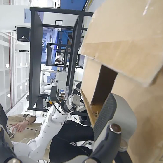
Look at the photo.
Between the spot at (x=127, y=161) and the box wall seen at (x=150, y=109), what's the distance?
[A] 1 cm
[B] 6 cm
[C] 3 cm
B
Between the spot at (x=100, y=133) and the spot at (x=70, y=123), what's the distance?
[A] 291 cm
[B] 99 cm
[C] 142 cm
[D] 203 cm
B
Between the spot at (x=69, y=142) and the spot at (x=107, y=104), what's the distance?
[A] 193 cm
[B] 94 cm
B
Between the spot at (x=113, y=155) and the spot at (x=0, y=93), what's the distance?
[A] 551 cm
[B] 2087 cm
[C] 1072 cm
A
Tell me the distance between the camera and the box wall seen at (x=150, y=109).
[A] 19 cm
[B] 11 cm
B
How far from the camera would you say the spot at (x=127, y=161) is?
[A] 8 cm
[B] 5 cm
A
